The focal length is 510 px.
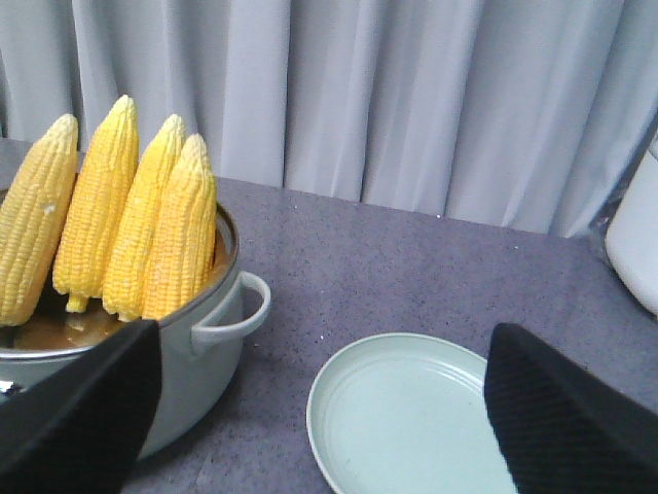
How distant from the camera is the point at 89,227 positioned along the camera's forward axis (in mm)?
432

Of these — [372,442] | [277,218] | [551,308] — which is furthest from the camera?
[277,218]

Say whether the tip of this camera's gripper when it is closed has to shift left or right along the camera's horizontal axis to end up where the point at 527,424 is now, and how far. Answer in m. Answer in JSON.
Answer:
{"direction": "right", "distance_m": 0.039}

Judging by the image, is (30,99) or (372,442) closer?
(372,442)

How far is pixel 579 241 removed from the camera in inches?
29.27

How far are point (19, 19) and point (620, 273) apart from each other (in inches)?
34.81

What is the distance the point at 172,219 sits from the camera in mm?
404

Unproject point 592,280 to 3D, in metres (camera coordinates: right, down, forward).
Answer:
(0.345, 0.064, 0.666)

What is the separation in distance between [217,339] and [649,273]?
0.507 m

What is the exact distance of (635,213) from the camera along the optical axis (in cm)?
62.1

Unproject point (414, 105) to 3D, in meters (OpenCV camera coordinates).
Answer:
(0.120, -0.174, 0.701)

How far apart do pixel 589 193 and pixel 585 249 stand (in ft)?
0.260

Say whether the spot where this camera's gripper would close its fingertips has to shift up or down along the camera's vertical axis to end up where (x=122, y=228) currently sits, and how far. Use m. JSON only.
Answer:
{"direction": "up", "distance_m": 0.032}

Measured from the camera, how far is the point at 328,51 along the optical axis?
0.685m

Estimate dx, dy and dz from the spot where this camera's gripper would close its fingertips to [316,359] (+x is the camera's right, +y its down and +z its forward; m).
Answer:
(-0.011, 0.095, 0.377)

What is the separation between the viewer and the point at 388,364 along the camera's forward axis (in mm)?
484

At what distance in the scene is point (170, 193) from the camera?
0.411 metres

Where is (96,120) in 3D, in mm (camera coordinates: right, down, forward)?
(-355, -170, 788)

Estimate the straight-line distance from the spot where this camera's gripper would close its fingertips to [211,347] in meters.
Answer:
0.269

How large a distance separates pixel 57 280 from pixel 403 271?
0.384 metres

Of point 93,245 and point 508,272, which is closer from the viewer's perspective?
point 93,245

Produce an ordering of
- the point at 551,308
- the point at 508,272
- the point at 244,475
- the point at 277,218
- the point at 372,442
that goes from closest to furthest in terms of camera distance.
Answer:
the point at 244,475, the point at 372,442, the point at 551,308, the point at 508,272, the point at 277,218

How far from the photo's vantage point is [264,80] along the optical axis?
707mm

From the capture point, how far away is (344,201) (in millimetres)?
785

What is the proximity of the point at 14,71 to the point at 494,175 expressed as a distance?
0.729m

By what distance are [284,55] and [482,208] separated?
1.193 ft

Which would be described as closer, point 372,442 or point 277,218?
point 372,442
